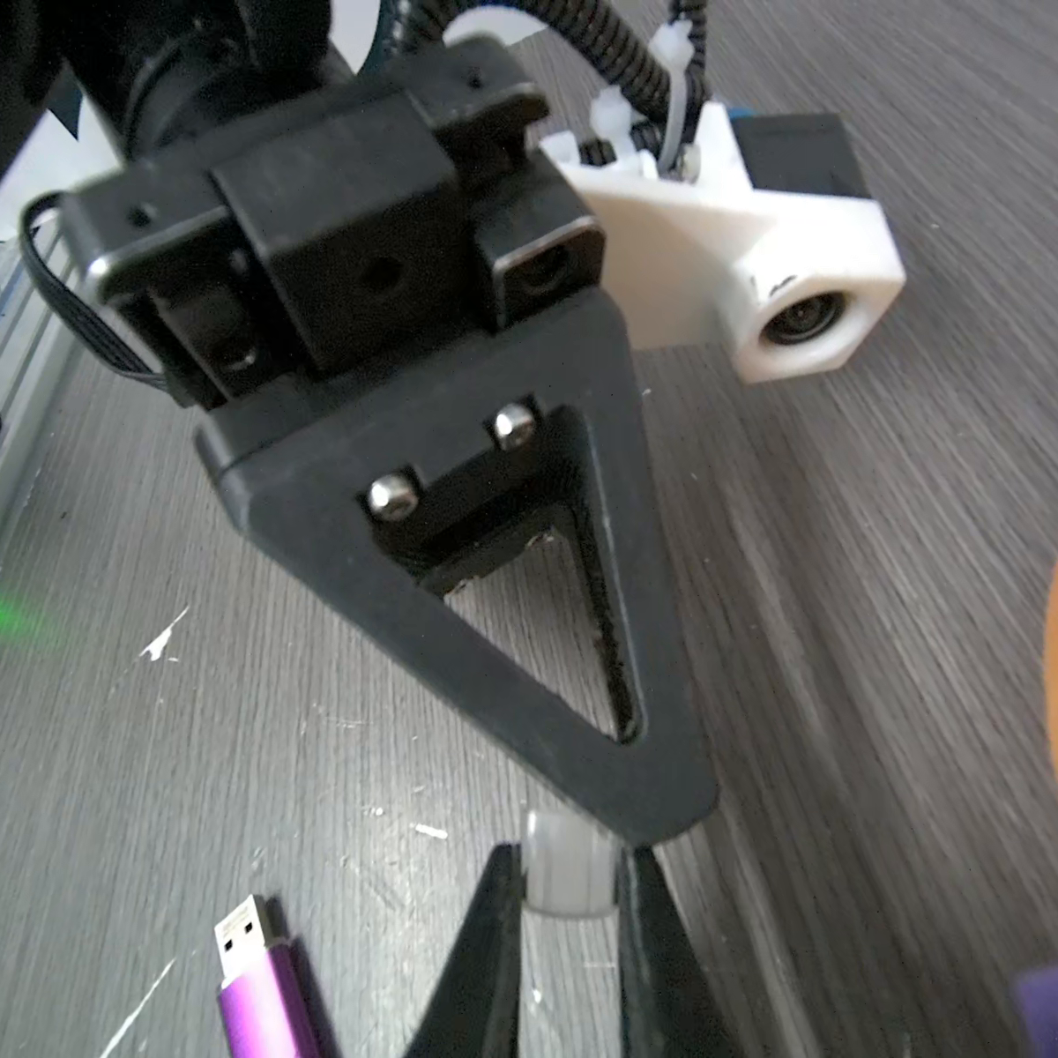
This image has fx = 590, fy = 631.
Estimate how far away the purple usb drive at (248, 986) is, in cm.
13.4
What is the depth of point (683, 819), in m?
0.089
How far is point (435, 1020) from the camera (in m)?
0.066
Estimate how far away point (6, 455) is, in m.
0.299
